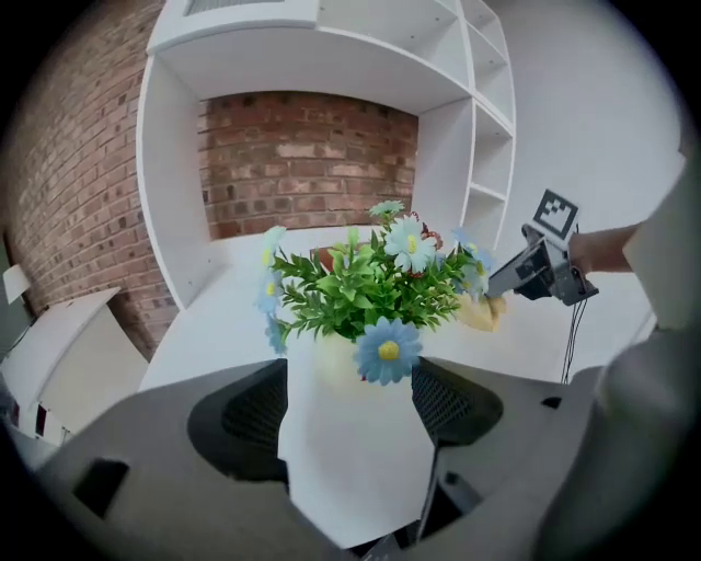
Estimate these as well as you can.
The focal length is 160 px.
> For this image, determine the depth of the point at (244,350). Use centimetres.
20.1 centimeters
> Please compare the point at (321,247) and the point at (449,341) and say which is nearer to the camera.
the point at (449,341)
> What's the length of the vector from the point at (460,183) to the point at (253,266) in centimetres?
63.7 centimeters
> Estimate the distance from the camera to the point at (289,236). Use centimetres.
48.8 centimeters
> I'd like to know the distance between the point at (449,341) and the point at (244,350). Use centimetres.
30.6 centimeters
